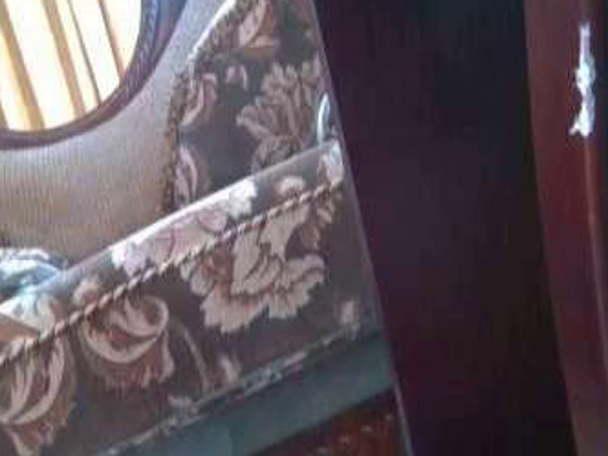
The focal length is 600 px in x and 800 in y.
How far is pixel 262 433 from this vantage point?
97.2cm

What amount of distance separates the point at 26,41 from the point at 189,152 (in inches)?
50.71

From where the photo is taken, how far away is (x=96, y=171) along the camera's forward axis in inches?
66.57

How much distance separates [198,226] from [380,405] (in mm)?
382

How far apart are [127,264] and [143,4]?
1.145 metres

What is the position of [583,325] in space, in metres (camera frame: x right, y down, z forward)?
(0.113, 0.031, 0.260)

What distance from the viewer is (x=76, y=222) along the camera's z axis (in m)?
1.642

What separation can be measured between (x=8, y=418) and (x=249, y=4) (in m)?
1.049

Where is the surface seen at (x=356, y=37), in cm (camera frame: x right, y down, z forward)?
(4.4, -12.9, 57.4)

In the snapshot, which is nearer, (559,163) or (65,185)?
(559,163)

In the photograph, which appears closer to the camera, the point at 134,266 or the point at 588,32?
the point at 588,32

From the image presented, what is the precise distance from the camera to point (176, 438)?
3.060 ft

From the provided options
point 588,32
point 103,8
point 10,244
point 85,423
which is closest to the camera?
point 588,32

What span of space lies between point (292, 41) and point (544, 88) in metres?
1.359

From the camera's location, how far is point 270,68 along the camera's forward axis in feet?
5.012

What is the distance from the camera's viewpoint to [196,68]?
151.6cm

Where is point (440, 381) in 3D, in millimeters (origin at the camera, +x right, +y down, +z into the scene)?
(136, 118, 621)

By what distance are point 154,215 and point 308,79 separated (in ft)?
1.688

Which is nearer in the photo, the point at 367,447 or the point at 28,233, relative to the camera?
the point at 367,447

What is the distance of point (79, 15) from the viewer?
2.358 metres

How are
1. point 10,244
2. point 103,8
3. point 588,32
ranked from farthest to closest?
point 103,8, point 10,244, point 588,32

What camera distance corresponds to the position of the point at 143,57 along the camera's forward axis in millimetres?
1844

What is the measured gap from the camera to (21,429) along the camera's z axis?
0.809 meters
